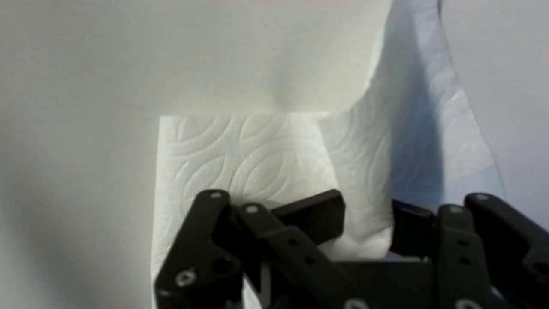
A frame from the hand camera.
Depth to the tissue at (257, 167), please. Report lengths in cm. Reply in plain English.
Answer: 14.8 centimetres or so.
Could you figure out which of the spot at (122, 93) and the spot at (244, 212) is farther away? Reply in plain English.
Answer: Probably the spot at (122, 93).
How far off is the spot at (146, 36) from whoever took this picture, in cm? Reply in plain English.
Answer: It's 14.0 centimetres away.
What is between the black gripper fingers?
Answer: Embossed white tissue paper
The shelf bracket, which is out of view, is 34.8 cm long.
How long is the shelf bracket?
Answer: The shelf bracket is 34.8 cm long.
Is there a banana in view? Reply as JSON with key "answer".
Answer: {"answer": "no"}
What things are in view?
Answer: A black gripper, embossed white tissue paper and plain pale surfaces around it are in view.
